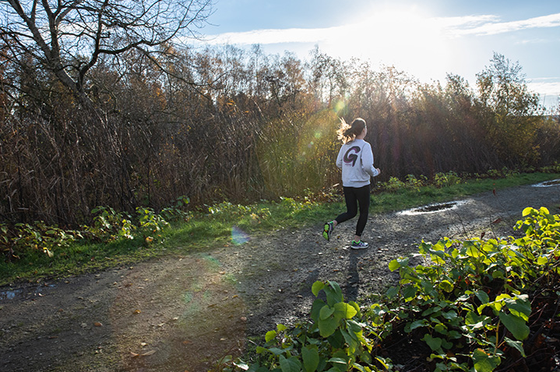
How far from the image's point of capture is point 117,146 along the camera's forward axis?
761 cm

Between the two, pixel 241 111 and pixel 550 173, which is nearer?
pixel 241 111

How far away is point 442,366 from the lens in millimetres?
2139

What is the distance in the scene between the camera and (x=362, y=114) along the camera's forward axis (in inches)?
594

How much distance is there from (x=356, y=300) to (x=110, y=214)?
5.35 metres

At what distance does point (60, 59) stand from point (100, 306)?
26.4 feet

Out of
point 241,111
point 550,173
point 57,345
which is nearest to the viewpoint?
point 57,345

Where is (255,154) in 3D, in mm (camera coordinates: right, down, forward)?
(-681, -906, 10273)

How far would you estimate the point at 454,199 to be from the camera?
34.6 ft

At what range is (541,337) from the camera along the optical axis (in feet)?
7.67

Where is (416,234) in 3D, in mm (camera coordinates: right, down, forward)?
(2434, 860, 6481)

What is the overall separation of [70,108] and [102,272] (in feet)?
12.7

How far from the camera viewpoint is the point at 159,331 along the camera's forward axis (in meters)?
3.40

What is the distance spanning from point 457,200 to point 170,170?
7944mm

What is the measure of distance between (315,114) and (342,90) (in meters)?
16.2

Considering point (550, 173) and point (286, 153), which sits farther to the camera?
point (550, 173)

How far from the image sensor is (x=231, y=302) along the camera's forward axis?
13.0 feet

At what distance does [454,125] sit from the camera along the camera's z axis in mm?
17265

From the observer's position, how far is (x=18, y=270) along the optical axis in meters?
5.05

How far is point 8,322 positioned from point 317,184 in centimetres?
839

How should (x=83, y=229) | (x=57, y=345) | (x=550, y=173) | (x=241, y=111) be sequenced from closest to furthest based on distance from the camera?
(x=57, y=345), (x=83, y=229), (x=241, y=111), (x=550, y=173)

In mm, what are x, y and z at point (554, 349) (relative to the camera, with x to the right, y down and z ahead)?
(1709, 1018, 2267)

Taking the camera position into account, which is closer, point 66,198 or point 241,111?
point 66,198
